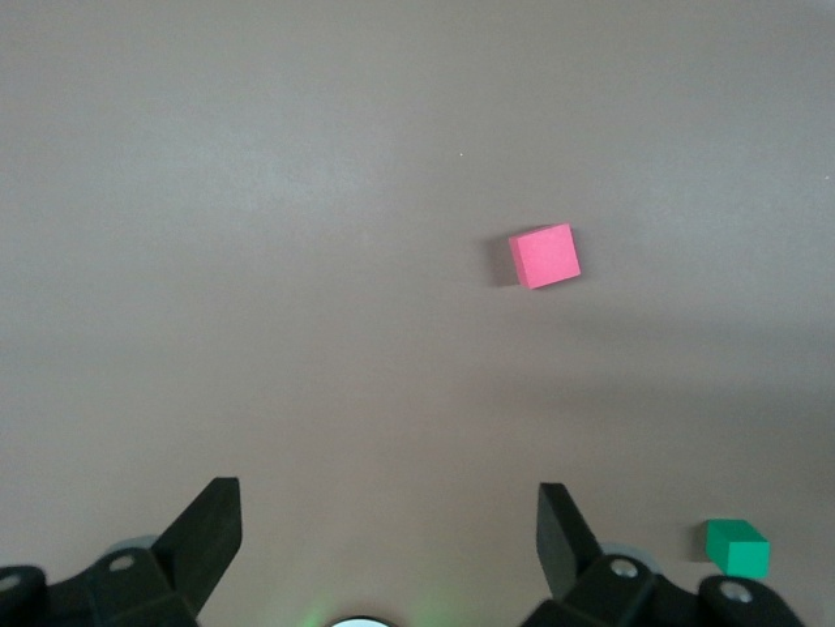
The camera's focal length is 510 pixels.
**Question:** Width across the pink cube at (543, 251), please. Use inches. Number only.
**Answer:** 2.6

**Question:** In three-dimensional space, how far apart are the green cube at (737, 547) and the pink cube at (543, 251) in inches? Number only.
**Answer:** 17.6

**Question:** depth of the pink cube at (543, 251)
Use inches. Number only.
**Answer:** 22.0

